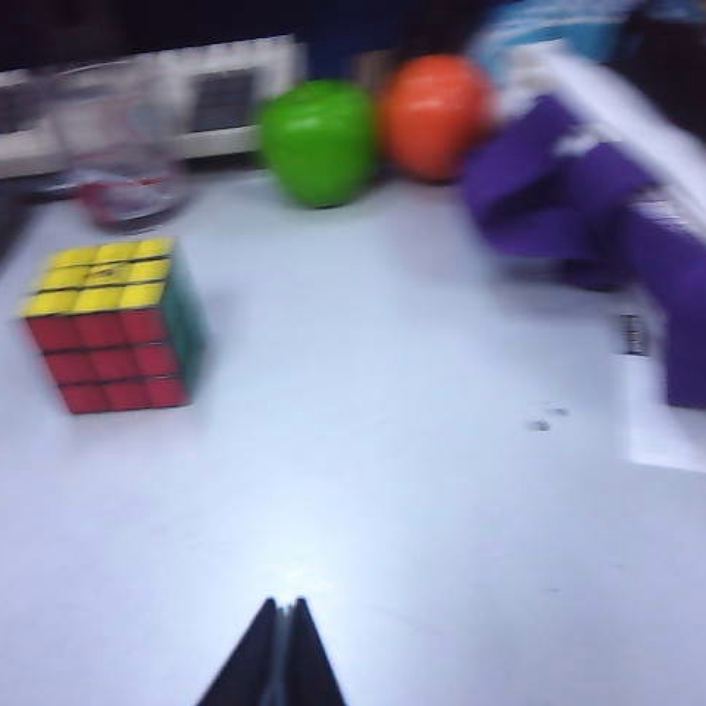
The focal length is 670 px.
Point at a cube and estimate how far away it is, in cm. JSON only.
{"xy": [111, 312], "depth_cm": 27.7}
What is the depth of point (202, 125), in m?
0.485
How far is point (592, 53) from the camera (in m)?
0.475
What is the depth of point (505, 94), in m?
0.378
